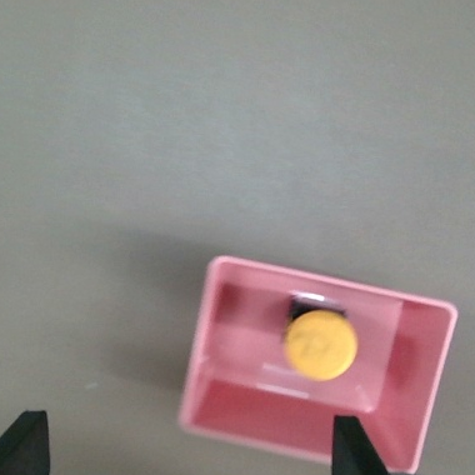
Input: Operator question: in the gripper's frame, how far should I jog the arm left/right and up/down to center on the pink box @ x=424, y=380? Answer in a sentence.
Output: Move the gripper 13.5 cm to the right and 3.6 cm down.
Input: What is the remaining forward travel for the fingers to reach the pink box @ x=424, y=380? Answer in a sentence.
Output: Measured along the approach axis, the fingertips are short of the pink box @ x=424, y=380 by 13.1 cm.
